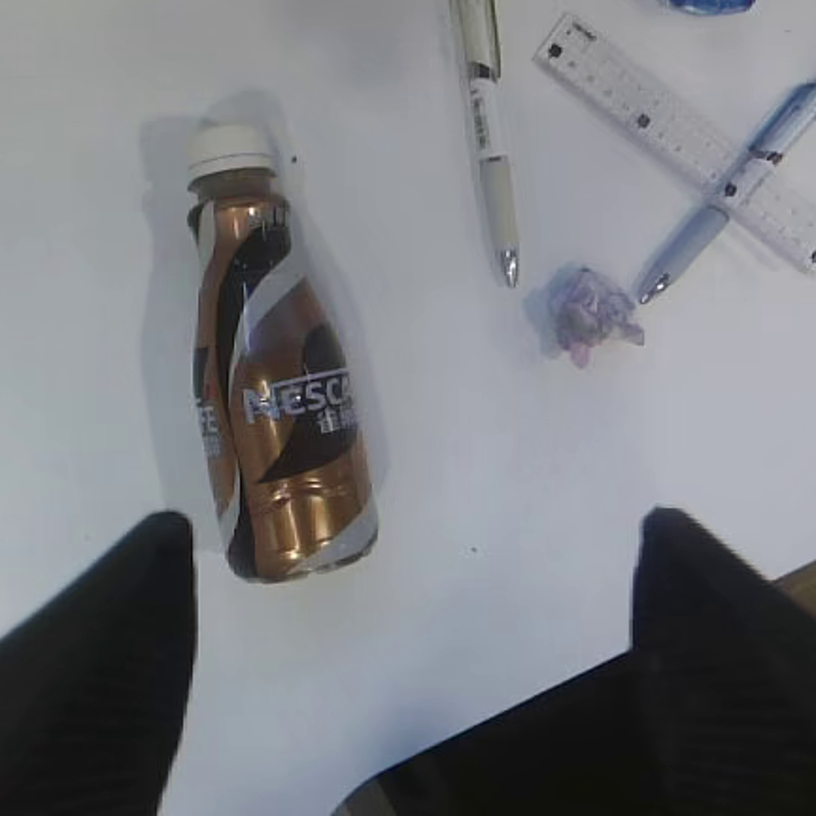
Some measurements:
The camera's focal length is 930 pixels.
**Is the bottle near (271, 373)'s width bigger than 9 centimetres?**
No

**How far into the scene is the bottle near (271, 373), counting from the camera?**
32.3 centimetres

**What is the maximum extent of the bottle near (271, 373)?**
16.2 centimetres

